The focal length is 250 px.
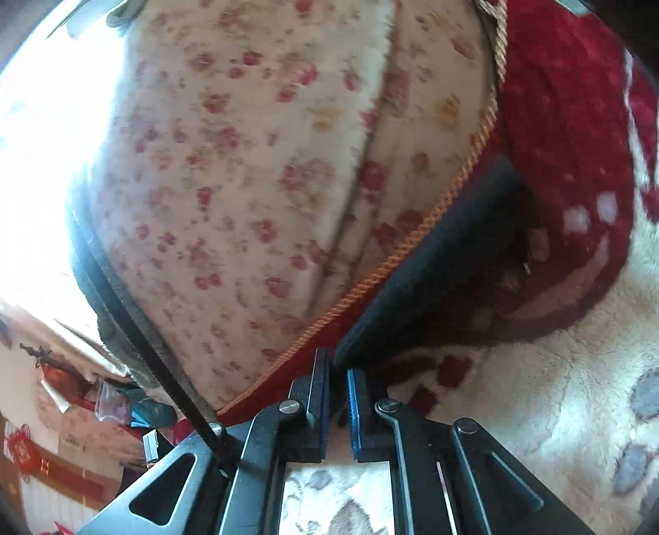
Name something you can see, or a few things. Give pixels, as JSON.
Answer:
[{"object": "black cable", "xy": [152, 357]}]

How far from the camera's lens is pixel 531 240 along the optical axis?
11.9cm

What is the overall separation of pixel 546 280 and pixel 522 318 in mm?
27

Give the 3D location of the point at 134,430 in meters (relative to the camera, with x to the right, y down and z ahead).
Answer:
(-0.924, 0.649, 0.789)

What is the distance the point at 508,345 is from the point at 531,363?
19 mm

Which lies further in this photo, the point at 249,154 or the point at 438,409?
the point at 249,154

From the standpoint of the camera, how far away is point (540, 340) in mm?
96

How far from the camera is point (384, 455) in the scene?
0.214 feet

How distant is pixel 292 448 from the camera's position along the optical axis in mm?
67

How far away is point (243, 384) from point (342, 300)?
27.6cm

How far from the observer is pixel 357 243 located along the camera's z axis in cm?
21.8

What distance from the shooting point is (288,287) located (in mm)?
264

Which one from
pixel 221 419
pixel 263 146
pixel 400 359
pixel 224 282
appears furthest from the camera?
pixel 221 419

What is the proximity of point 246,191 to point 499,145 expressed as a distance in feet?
0.769

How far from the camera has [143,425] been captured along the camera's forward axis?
812 millimetres

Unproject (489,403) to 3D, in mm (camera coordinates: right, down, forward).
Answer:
(84, 59, 106)

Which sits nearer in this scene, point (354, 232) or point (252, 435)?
point (252, 435)

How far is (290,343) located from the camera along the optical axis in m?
0.311
